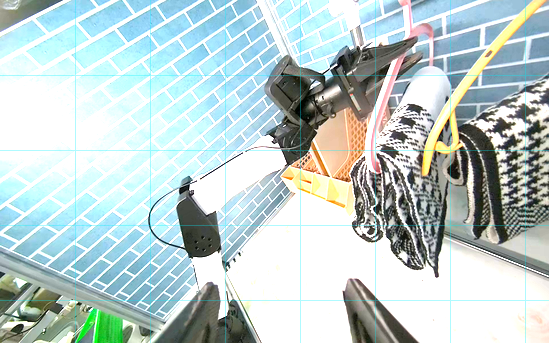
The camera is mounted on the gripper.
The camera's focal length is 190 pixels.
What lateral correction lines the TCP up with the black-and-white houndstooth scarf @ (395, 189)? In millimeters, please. Close to 132 millimetres to the right.
